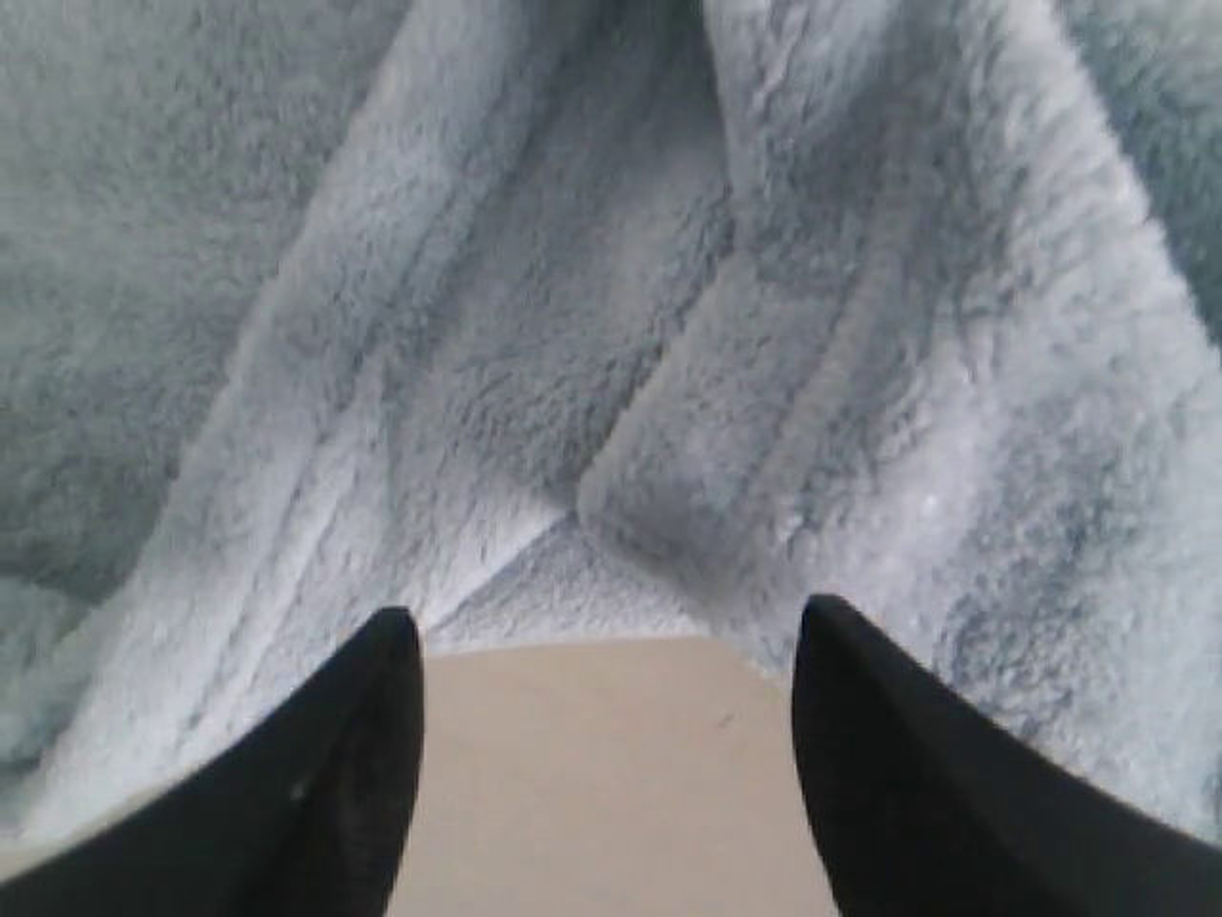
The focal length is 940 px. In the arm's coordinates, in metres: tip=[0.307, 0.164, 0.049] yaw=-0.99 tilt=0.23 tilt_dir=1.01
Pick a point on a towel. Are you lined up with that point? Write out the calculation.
Towel: at (516, 319)
Where the gripper would land: (627, 556)
Offset right in the image ~ -0.021 m
Offset up in the image ~ 0.041 m
Image right, in the arm's axes = (cos(yaw), sin(yaw)) = (cos(-0.99), sin(-0.99)) = (0.549, -0.836)
Image up, in the arm's axes = (-sin(yaw), cos(yaw)) = (0.836, 0.549)
Move = offset right * image right + offset up * image up = -0.021 * (0.549, -0.836) + 0.041 * (0.836, 0.549) = (0.023, 0.040) m
Target = tip + move = (0.307, 0.164) + (0.023, 0.040) = (0.330, 0.204) m
Distance to move = sqrt(0.023**2 + 0.040**2) = 0.046 m
Lined up (within 0.02 m)? 0.046 >= 0.02, so no
